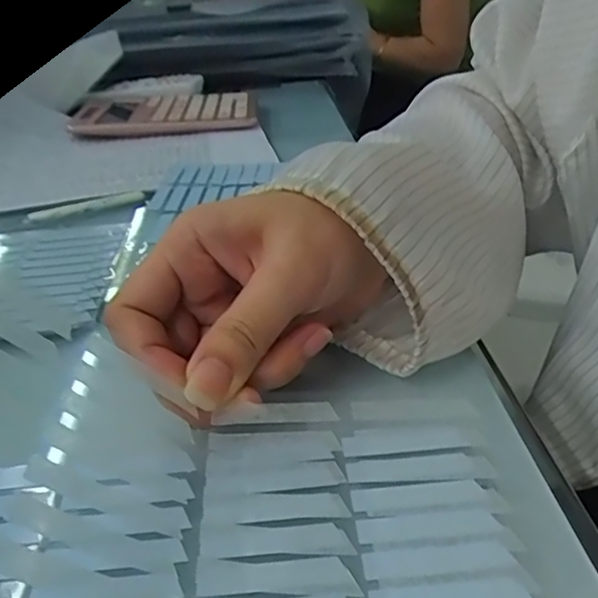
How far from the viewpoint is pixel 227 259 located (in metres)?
0.23

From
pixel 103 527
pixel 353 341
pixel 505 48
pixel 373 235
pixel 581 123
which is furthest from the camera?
pixel 505 48

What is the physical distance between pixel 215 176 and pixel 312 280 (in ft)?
0.86

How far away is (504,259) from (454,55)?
979 millimetres

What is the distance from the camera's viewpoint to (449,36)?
1.13 metres

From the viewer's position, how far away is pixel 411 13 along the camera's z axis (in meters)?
1.08

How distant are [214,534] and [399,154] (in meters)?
0.16

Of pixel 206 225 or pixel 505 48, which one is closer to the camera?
pixel 206 225

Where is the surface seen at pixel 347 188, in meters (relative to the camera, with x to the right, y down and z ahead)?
(0.018, -0.041, 0.227)

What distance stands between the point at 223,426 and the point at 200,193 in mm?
266

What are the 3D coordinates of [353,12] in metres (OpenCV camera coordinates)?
(0.064, -0.336, 0.712)

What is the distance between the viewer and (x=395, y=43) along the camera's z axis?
113.7cm

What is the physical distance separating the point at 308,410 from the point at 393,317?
91 millimetres

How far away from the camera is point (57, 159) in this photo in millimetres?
611

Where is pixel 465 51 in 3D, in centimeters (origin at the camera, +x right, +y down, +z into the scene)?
(31.4, -46.6, 114.5)

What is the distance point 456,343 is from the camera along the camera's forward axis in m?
0.25

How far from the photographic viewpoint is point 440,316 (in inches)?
9.13

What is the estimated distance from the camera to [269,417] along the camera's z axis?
0.660 ft

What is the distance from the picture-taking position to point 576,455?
269 millimetres

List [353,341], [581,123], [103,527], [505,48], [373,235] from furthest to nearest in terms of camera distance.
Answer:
1. [505,48]
2. [581,123]
3. [353,341]
4. [373,235]
5. [103,527]

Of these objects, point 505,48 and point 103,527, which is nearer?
point 103,527

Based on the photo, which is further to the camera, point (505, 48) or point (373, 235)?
point (505, 48)

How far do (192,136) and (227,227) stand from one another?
364 millimetres
